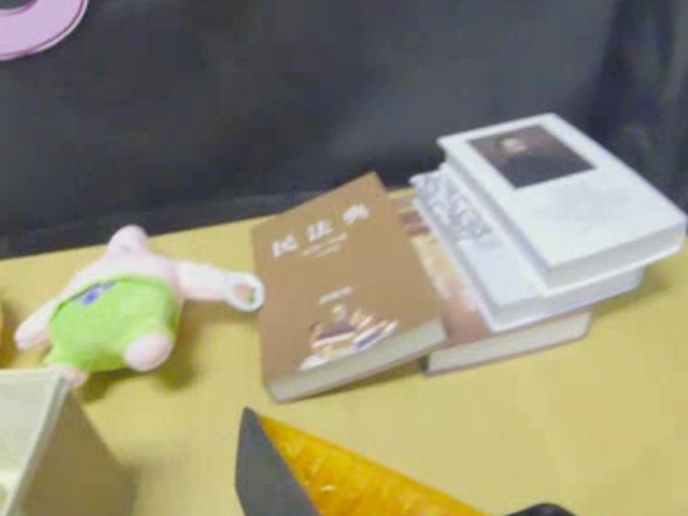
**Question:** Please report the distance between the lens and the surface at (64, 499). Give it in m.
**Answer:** 0.322 metres.

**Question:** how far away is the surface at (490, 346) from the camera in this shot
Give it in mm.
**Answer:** 537 millimetres.

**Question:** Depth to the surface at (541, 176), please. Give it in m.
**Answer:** 0.637 metres.

